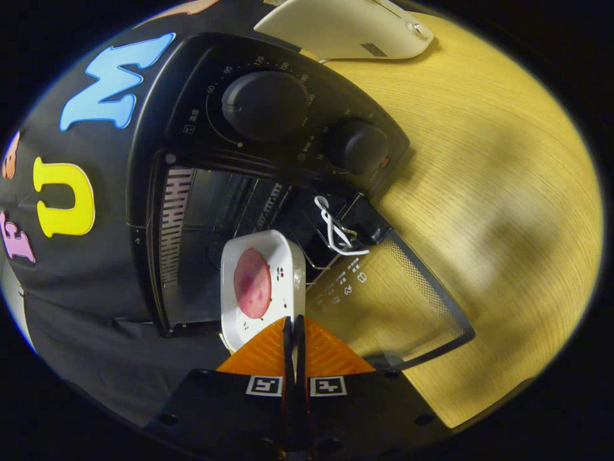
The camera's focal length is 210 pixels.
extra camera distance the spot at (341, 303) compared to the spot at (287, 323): 0.076 m.
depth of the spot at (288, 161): 0.110 m.
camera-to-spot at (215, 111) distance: 0.072 m.
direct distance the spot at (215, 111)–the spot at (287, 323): 0.148 m.
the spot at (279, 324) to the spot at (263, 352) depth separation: 0.035 m.
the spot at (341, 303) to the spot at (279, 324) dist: 0.094 m.
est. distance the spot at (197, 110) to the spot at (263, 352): 0.143 m.
